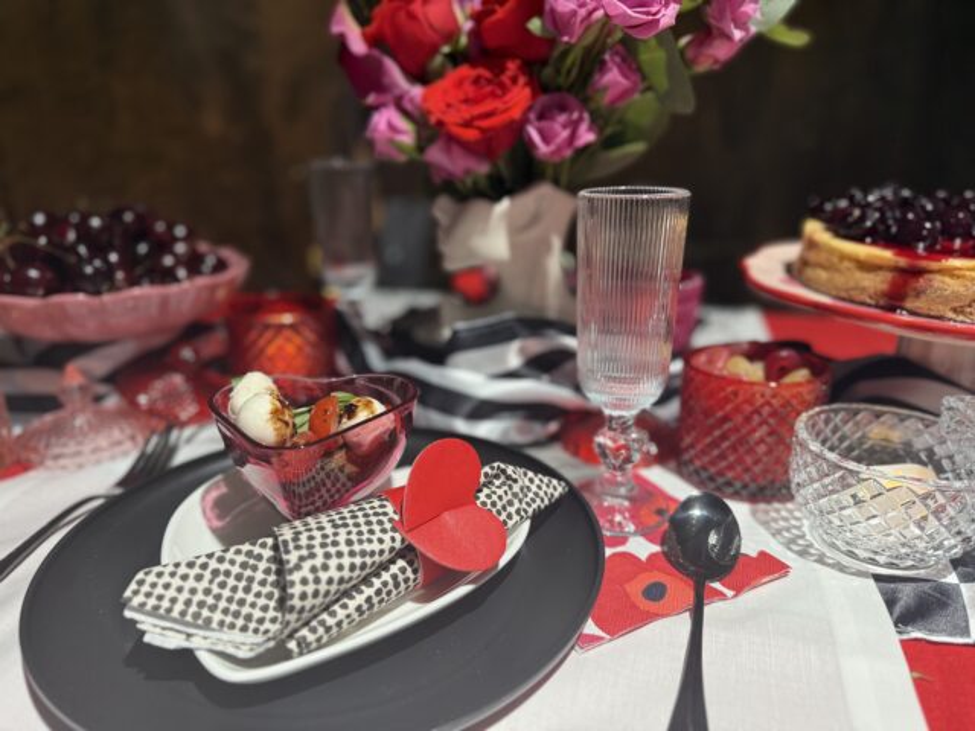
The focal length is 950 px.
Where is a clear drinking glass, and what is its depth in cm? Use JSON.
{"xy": [626, 331], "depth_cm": 51.9}
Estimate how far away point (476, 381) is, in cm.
62.7
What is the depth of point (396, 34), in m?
0.570
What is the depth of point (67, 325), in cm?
61.6
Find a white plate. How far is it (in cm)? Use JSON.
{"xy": [255, 520], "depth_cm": 49.4}
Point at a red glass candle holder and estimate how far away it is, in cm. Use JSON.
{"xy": [742, 422], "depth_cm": 54.5}
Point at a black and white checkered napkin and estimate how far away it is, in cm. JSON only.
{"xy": [305, 576], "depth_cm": 40.4}
